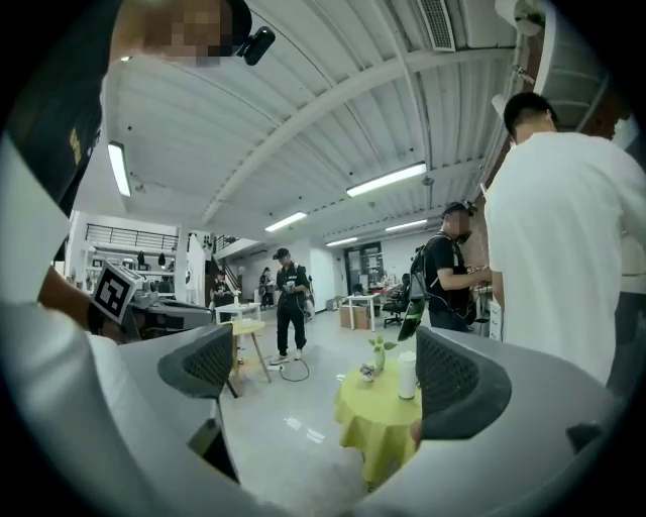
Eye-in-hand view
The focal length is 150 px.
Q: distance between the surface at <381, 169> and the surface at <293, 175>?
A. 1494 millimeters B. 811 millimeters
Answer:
A. 1494 millimeters
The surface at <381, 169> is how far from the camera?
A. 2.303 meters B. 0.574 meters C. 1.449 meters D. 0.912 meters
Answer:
A. 2.303 meters
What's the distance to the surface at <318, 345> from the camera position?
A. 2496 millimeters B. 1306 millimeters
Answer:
A. 2496 millimeters
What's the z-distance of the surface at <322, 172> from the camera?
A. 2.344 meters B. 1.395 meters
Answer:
A. 2.344 meters
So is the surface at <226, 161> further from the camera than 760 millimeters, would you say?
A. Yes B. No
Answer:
A. Yes
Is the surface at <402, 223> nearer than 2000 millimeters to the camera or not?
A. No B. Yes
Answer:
A. No
